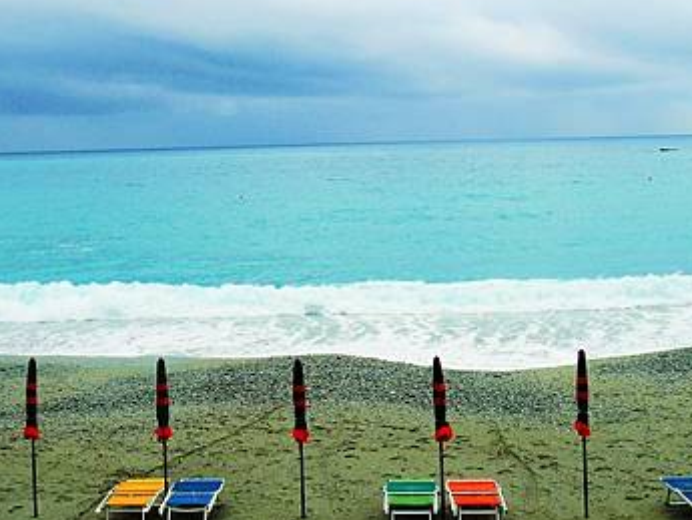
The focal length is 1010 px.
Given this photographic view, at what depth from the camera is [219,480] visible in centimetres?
1093

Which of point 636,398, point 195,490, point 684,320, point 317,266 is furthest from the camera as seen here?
point 317,266

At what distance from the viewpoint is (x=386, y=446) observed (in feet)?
44.2

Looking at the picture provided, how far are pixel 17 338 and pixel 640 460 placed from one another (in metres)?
17.3

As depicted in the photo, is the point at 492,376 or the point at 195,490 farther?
the point at 492,376

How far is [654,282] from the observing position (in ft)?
118

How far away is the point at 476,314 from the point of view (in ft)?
91.9

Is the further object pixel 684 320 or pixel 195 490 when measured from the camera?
pixel 684 320

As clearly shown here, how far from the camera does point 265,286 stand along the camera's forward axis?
3893 centimetres

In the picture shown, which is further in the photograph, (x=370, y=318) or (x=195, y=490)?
(x=370, y=318)

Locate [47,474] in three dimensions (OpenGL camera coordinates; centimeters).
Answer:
(-368, -265, -1232)

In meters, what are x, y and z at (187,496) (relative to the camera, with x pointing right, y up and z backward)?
(-1.64, -2.45, -10.38)

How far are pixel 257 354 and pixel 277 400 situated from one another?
6566mm

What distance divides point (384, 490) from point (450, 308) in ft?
66.5

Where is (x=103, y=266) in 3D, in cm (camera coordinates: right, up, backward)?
(-1089, -27, -4510)

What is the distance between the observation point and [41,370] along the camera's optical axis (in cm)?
1987

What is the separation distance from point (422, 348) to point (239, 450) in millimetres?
10076

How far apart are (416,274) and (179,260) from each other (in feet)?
38.8

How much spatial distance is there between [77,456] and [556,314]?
55.1 feet

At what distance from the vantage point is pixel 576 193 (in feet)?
264

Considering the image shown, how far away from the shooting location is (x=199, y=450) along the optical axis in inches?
526

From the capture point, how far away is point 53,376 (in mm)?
19155

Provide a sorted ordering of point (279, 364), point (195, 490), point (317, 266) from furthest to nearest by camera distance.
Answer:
point (317, 266), point (279, 364), point (195, 490)
